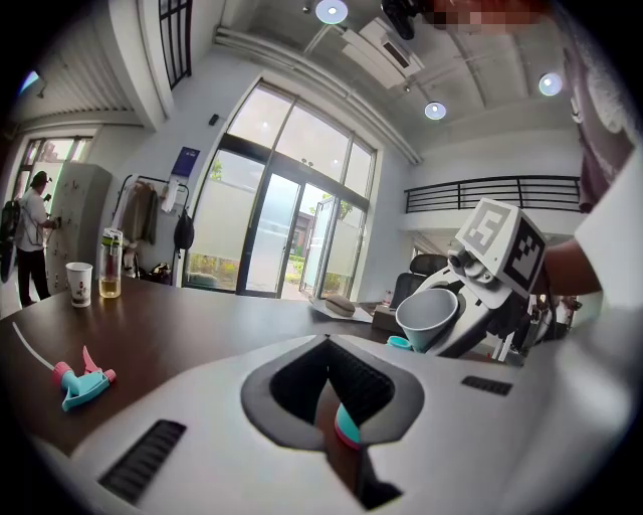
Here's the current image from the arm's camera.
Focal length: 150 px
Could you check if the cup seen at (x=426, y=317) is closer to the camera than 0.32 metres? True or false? true
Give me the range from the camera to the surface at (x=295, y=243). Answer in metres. about 3.03 metres
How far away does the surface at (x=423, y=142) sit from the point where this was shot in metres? about 3.41 metres
